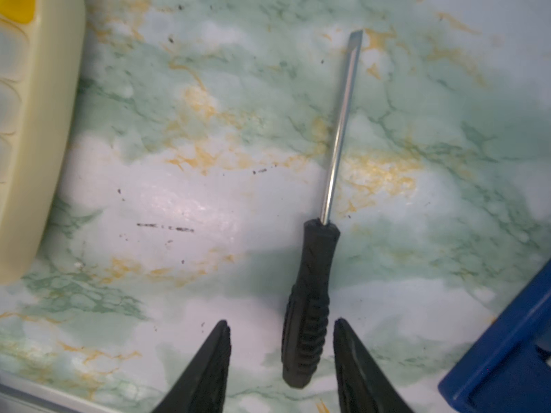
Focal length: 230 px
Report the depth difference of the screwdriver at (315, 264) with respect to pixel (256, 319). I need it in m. -0.021 metres
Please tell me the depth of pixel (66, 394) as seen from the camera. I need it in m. 0.142 metres
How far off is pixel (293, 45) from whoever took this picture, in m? 0.090 metres
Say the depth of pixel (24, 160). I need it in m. 0.086 metres
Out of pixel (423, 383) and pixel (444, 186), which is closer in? pixel (444, 186)
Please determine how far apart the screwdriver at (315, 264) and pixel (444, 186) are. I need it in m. 0.065 metres
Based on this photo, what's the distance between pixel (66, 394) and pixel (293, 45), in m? 0.218 metres
